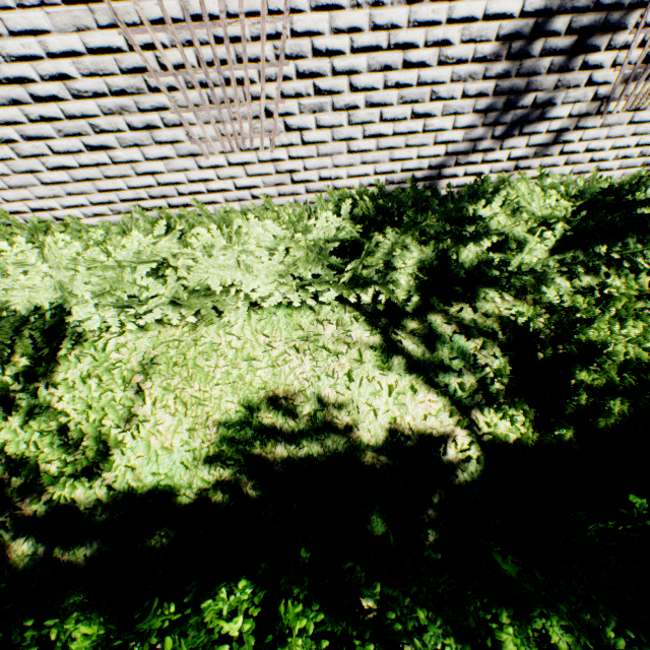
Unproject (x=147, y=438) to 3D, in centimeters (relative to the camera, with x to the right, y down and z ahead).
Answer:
(-168, 107, 308)

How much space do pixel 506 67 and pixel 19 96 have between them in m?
3.43

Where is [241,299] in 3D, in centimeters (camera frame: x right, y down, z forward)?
(-78, -24, 301)

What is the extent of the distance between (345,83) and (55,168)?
7.77ft

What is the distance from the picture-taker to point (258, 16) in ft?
6.58

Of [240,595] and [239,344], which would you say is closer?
[240,595]

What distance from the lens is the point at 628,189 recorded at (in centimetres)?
311

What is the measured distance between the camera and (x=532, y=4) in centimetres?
213

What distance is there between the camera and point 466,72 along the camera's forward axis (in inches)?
95.1

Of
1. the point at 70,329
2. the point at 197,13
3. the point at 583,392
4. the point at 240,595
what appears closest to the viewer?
the point at 240,595

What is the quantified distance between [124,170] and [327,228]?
1.74m

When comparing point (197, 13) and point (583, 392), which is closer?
point (197, 13)

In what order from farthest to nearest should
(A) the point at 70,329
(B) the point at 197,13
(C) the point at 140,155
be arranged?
(A) the point at 70,329 → (C) the point at 140,155 → (B) the point at 197,13

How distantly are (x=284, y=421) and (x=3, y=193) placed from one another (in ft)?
10.1

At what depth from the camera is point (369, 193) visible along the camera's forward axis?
319 centimetres

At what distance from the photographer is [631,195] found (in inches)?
115

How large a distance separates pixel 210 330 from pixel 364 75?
2542mm

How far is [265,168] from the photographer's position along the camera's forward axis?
2.83 m

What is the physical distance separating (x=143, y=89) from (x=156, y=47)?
304mm

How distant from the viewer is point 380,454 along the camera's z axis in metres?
2.95

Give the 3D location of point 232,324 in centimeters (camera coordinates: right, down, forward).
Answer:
(-95, -1, 331)

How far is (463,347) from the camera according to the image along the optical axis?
3105 mm

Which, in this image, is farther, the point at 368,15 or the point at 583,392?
the point at 583,392
